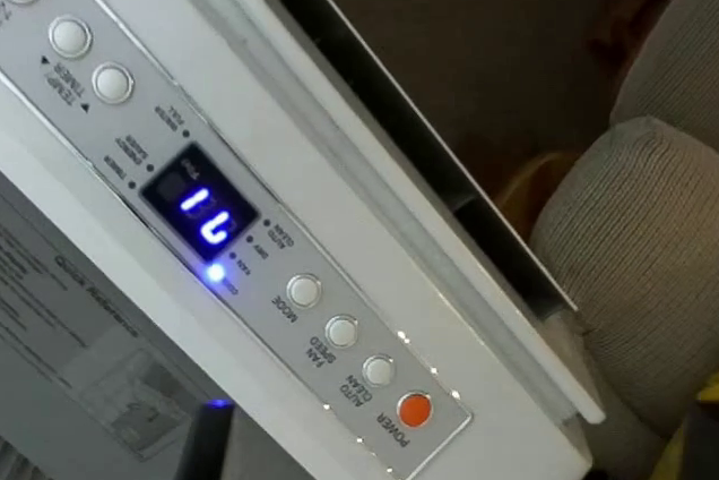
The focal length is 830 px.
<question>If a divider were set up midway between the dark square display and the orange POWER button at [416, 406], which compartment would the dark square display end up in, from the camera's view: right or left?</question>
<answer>Left.</answer>
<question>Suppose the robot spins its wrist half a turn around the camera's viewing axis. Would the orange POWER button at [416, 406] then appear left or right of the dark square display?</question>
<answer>Left.</answer>
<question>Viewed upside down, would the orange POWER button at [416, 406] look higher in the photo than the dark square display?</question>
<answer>Yes.</answer>
